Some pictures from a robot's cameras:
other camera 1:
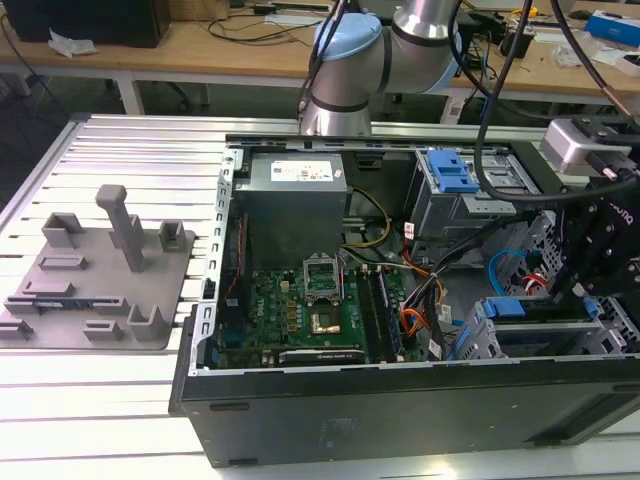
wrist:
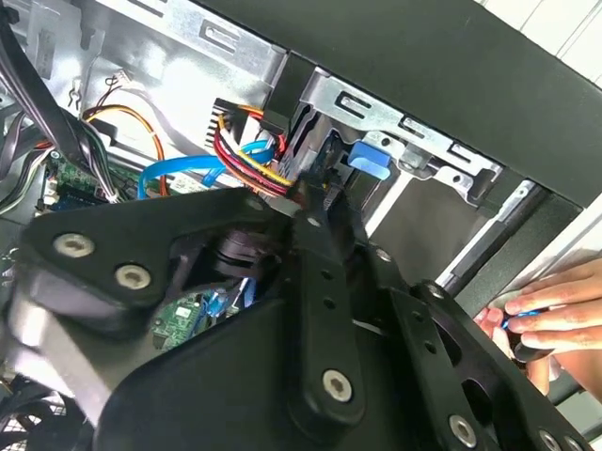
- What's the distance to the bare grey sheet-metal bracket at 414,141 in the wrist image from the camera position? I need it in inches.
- Approximately 5.3 in
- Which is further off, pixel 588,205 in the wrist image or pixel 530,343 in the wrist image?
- Pixel 530,343 in the wrist image
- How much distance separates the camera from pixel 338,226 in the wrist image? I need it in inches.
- Approximately 5.6 in
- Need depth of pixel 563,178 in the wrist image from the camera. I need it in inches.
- Approximately 5.5 in
